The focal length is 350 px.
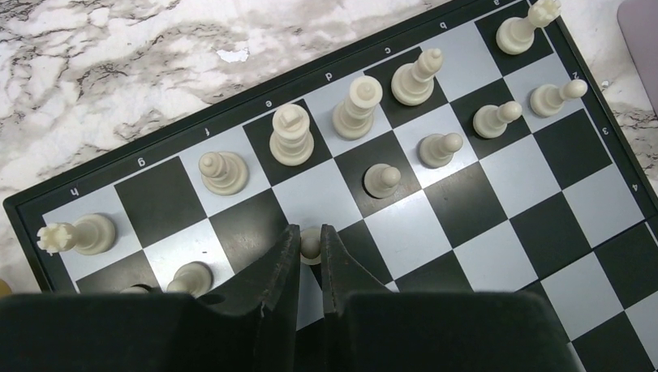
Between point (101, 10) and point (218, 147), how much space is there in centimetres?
10.1

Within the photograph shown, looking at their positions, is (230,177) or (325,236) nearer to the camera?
(325,236)

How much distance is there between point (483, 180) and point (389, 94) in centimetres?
6.2

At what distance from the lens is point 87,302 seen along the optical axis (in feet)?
0.11

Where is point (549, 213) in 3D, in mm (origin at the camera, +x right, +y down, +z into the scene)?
(108, 13, 170)

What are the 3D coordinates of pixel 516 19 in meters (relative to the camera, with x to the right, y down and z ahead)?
(0.092, -0.082, 0.172)

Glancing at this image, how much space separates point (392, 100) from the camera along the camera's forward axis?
6.66 inches

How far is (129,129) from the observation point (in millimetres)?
176

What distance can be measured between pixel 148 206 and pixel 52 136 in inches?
2.67

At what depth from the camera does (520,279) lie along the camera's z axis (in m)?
0.17

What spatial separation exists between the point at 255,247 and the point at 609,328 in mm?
173

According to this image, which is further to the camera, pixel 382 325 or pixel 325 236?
pixel 325 236

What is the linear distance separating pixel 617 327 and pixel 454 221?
0.311 ft

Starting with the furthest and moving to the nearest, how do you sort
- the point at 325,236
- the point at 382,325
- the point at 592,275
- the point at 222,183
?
1. the point at 592,275
2. the point at 222,183
3. the point at 325,236
4. the point at 382,325

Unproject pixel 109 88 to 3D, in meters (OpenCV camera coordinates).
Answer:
(-0.112, -0.049, 0.177)

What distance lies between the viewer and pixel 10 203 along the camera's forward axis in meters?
0.15

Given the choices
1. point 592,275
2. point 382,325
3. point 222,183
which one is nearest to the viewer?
point 382,325

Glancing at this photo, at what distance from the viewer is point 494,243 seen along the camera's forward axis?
0.17 m

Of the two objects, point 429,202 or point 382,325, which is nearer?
point 382,325

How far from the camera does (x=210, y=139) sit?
0.16 m

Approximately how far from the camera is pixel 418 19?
0.17 m

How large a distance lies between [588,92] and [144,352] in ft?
0.72

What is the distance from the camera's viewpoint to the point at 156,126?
17.7 cm
